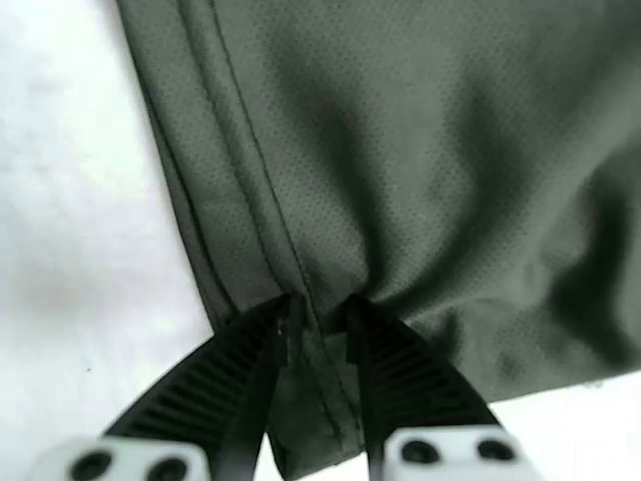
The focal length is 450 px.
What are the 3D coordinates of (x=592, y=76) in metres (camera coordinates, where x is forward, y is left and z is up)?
(0.106, -0.063, 0.038)

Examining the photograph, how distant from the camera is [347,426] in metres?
0.135

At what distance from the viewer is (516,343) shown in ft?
0.429

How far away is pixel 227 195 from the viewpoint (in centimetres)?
11.4

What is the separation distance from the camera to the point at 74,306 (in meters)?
0.126

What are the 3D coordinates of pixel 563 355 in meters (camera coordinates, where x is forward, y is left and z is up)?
(0.131, -0.070, -0.033)

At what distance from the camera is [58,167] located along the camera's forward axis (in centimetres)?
11.4

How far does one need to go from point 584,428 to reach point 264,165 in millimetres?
125

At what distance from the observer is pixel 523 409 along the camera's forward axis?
138mm

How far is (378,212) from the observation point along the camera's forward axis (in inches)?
4.53

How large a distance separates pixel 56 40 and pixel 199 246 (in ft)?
0.187

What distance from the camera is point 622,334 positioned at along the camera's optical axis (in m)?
0.125

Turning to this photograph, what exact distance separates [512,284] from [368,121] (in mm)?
59

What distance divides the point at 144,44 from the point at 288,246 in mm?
57

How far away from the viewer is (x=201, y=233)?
0.118 metres

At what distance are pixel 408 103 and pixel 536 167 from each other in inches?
1.38

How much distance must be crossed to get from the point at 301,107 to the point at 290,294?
48 millimetres

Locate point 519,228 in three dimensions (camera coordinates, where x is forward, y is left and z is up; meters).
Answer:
(0.115, -0.050, 0.003)
